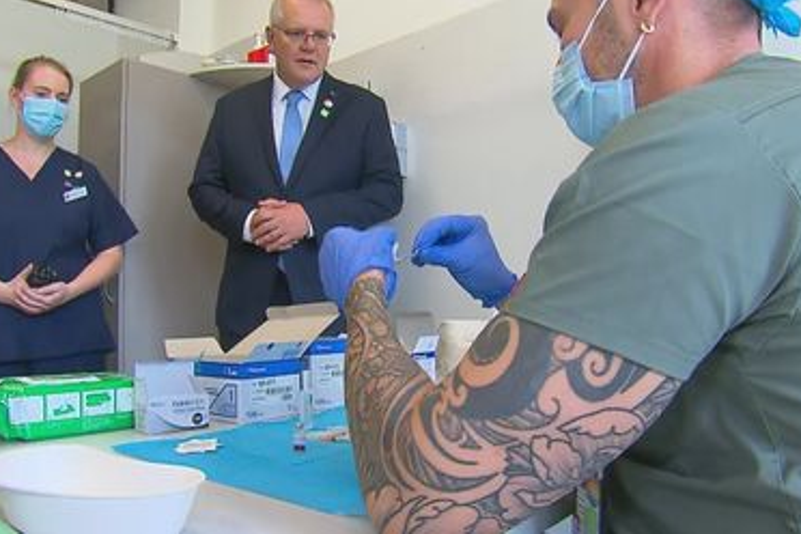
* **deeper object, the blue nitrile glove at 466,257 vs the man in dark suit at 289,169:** The man in dark suit.
